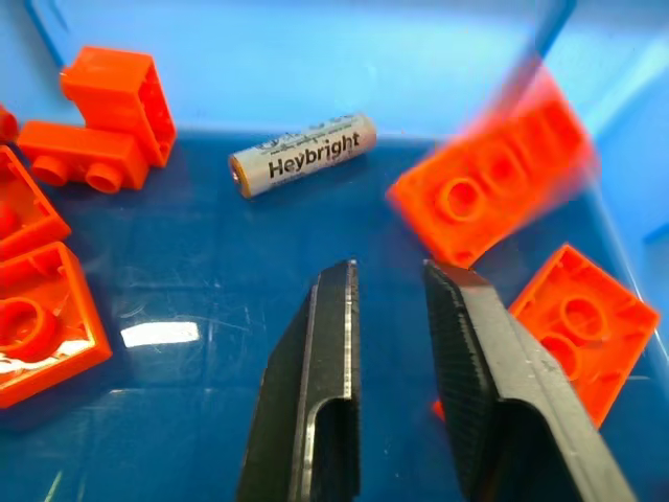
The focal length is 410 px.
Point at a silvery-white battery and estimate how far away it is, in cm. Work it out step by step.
Location: (289, 157)
Endpoints: (233, 178), (373, 126)
Size in pixels = sqrt((373 - 233)**2 + (178 - 126)**2) = 149 px
Real size ~ 5.5 cm
Distance from the camera = focal length * real size / size in pixels = 410 * 5.5 / 149 = 15.1 cm
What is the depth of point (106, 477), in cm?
10.5
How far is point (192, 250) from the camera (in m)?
0.138
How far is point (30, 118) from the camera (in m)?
0.138
